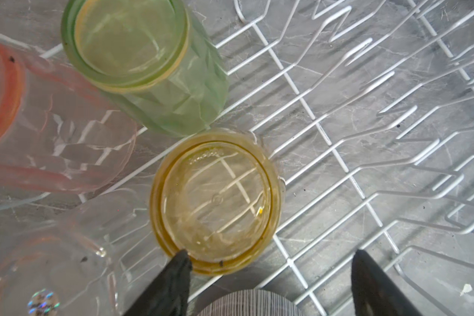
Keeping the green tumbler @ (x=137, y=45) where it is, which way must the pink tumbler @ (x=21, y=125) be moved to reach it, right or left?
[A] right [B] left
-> [A] right
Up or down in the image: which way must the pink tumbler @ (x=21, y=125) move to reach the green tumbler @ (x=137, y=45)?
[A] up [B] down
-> [A] up
